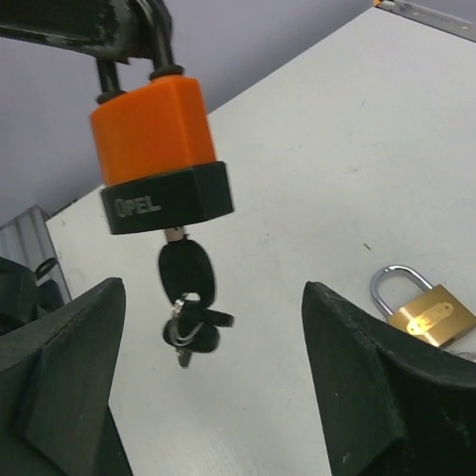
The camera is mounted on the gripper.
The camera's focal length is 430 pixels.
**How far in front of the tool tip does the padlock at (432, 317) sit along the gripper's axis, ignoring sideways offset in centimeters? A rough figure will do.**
12 cm

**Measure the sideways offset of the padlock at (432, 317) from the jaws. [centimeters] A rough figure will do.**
21 cm right

